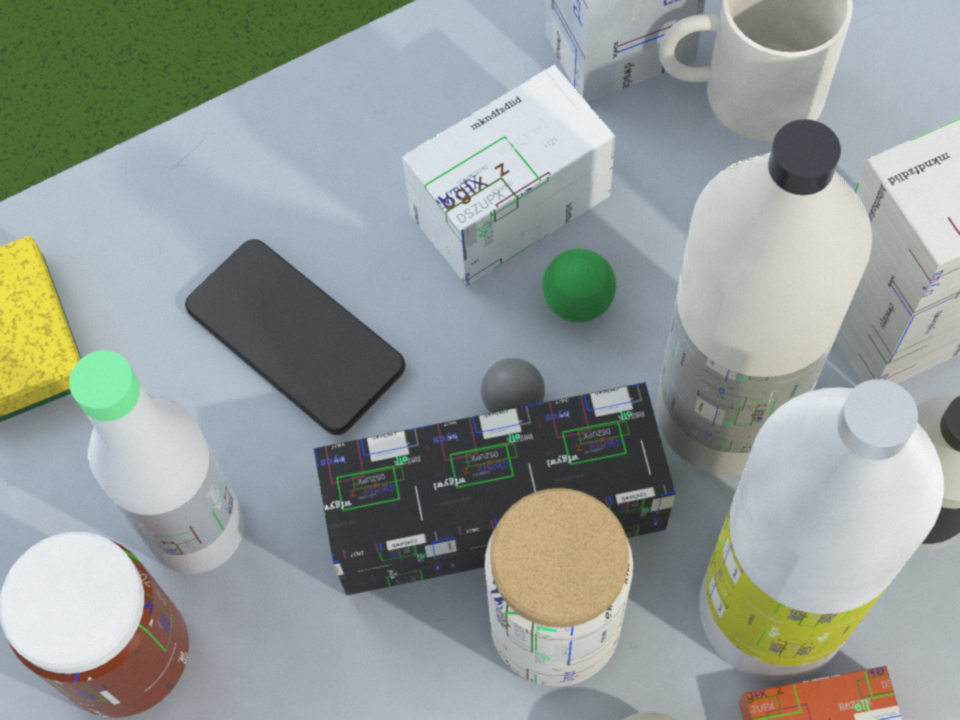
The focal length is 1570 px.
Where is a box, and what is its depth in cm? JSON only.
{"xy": [477, 474], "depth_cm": 89.4}
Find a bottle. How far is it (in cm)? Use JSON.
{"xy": [819, 527], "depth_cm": 69.0}
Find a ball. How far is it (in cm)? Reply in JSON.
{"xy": [512, 385], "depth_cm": 95.0}
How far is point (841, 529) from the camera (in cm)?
68.6
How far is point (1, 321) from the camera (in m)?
0.991
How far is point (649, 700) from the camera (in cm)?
91.1
